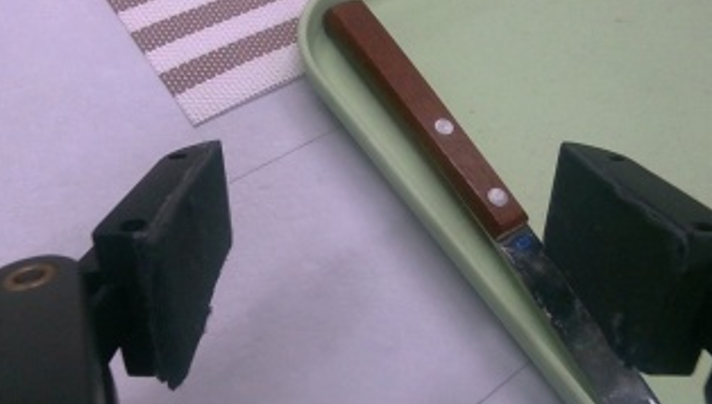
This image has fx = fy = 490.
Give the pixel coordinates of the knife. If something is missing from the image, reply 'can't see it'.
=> column 468, row 173
